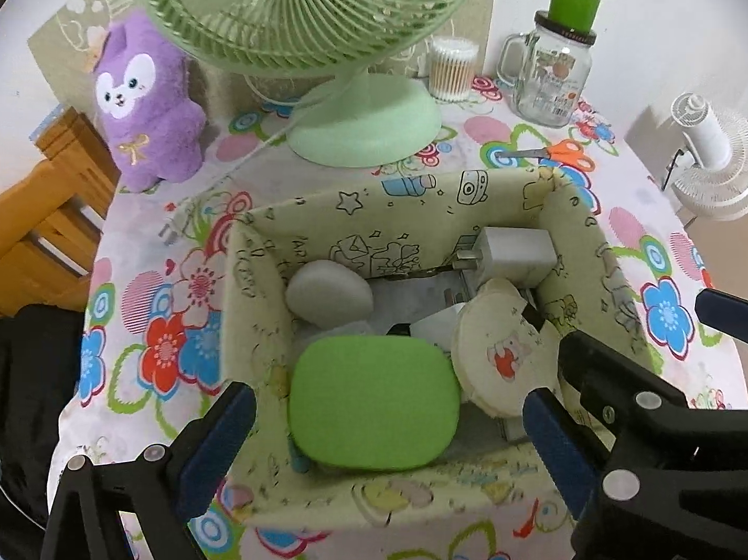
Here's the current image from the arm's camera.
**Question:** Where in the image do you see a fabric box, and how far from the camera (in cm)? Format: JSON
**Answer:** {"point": [258, 305], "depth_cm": 15.6}

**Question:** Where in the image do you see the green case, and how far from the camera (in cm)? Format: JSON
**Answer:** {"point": [374, 402], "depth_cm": 16.2}

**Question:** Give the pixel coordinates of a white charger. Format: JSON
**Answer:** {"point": [515, 255]}

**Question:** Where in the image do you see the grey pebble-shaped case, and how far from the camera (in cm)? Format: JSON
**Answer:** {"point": [329, 292], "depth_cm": 18.8}

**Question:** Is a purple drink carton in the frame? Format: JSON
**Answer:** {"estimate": false}

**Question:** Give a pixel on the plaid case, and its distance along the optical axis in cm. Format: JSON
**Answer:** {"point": null, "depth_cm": null}

